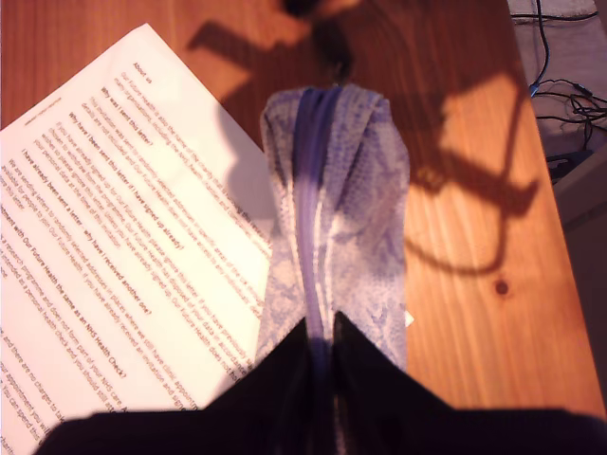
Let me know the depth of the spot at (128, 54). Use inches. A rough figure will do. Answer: 9 inches or so.
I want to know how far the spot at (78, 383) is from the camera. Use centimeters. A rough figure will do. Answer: Estimated at 20 centimeters.
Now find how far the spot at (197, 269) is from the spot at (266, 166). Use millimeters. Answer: That's roughly 61 millimeters.
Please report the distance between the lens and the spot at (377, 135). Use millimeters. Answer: Estimated at 135 millimeters.
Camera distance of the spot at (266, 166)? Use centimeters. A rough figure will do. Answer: Looks like 22 centimeters.
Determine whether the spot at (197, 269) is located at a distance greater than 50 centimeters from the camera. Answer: No
